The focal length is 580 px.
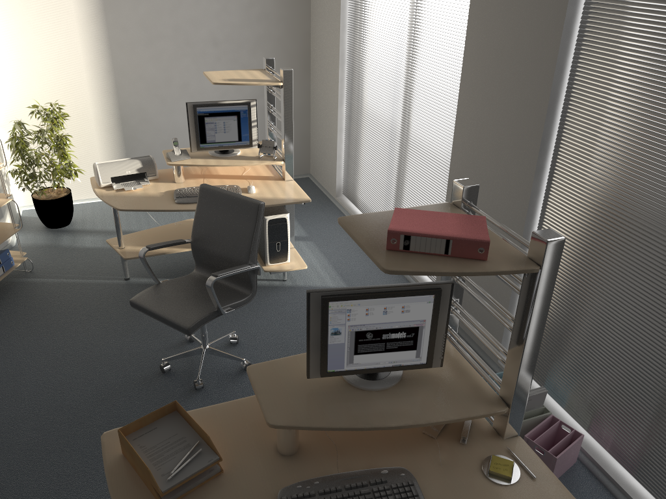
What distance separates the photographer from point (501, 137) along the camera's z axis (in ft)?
10.7

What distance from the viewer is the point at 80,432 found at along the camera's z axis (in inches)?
122

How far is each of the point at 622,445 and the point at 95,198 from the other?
16.7 feet

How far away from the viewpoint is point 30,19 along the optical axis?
16.3 ft

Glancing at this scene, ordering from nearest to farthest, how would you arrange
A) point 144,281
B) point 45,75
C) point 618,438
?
point 618,438
point 144,281
point 45,75

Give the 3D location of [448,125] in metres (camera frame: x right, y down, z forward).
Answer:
(0.78, -0.83, 3.88)

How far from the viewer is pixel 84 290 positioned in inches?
172

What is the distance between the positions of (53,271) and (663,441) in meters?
4.27

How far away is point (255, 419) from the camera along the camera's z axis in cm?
221

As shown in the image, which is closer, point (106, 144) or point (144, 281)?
point (144, 281)

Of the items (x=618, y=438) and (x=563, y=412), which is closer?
(x=618, y=438)

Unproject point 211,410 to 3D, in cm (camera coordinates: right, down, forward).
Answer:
(-48, 63, 225)

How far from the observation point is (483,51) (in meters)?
3.29

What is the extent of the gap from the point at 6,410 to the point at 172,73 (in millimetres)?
3514

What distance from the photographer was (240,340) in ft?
12.6

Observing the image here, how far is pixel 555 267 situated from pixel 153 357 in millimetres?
2687

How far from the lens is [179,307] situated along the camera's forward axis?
3205mm

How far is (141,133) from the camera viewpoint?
18.8 feet

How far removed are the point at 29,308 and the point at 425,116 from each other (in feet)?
10.4

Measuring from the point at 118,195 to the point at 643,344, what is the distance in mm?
3410

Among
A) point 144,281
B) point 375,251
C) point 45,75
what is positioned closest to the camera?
point 375,251

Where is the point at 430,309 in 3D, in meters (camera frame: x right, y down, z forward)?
(0.35, 0.21, 2.05)

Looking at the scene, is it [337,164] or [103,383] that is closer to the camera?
[103,383]
